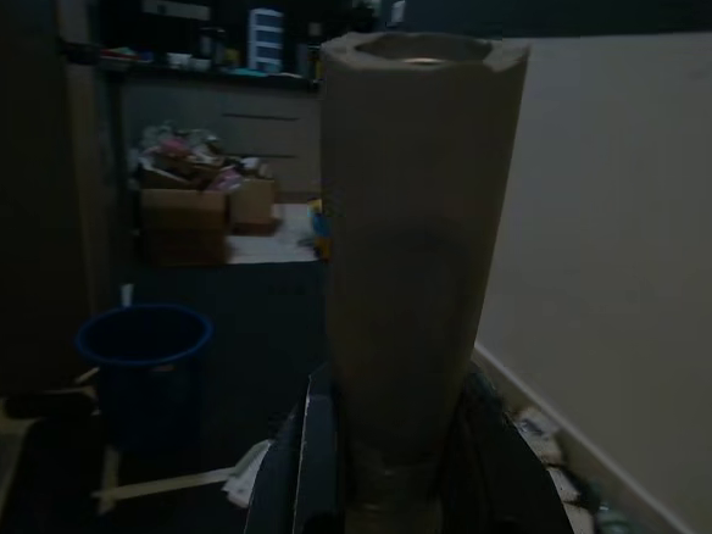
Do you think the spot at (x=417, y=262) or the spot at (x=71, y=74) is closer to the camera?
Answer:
the spot at (x=417, y=262)
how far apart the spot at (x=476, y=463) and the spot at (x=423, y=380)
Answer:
0.6 in
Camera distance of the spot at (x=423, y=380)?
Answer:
2.8 in
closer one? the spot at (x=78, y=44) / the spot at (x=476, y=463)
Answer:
the spot at (x=476, y=463)
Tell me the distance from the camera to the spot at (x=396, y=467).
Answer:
3.2 in
